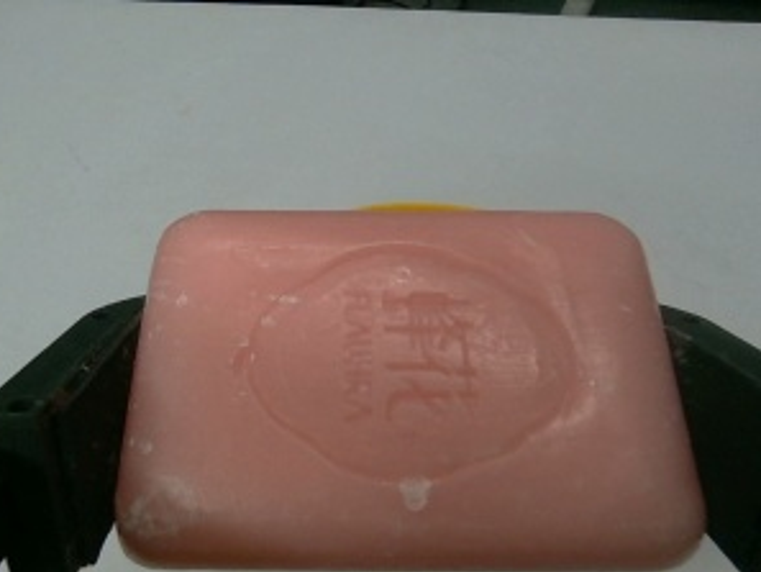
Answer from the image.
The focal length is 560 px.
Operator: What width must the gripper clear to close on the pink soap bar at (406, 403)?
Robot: Somewhere near 5 cm.
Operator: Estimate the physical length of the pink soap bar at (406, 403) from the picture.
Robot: 8 cm or so.
